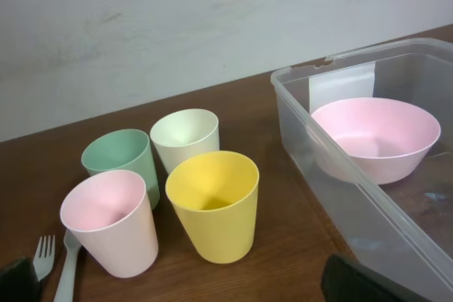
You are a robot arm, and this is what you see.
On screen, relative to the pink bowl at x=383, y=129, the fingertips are lower.
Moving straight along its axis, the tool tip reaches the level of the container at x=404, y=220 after 0.07 meters.
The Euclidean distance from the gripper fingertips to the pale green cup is 0.29 meters.
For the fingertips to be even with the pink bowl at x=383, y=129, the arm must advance 0.27 meters.
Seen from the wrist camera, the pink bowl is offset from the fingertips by 0.24 meters right.
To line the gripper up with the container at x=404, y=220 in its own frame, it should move 0.13 meters right and 0.03 meters down.
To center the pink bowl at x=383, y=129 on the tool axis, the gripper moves 0.24 meters right and 0.04 meters down.
